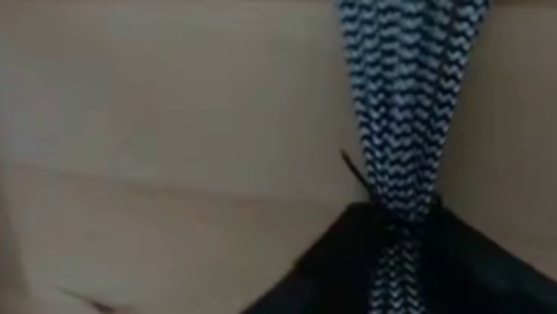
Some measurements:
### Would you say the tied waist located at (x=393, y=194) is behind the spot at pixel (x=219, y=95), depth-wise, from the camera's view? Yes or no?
No

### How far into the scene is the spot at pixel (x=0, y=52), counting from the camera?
Somewhere near 143 mm.

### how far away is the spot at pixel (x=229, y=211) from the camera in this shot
Roughly 128 mm from the viewpoint.

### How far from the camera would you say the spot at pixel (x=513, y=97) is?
Close to 88 mm.

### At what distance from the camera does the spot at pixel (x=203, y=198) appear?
Its depth is about 130 mm.

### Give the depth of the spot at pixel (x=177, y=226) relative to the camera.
Somewhere near 137 mm.

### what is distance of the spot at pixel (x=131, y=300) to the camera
It's 156 mm away.

